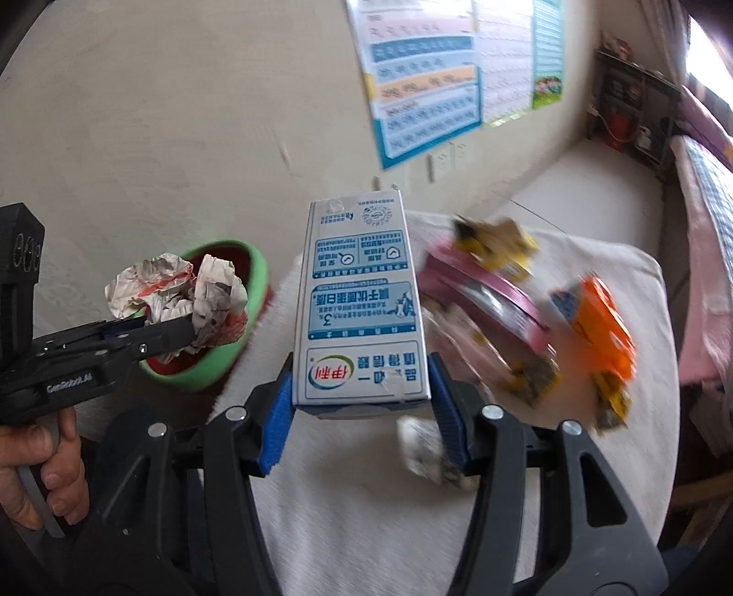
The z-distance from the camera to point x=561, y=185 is 42.1 in.
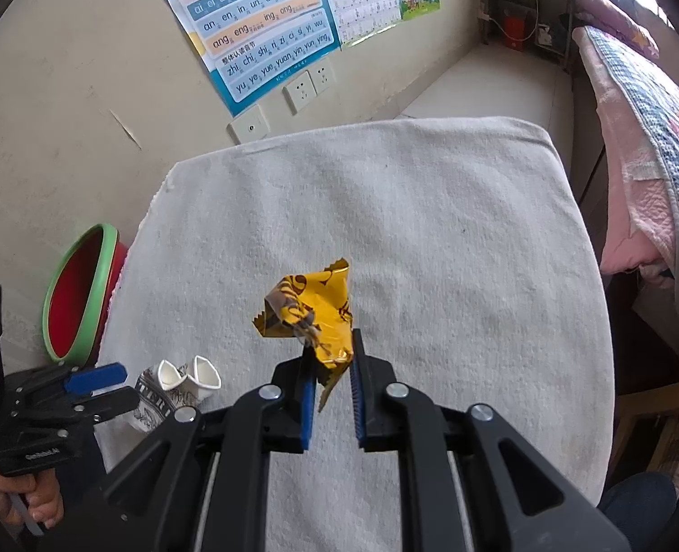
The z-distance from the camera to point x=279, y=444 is 2.7 in.
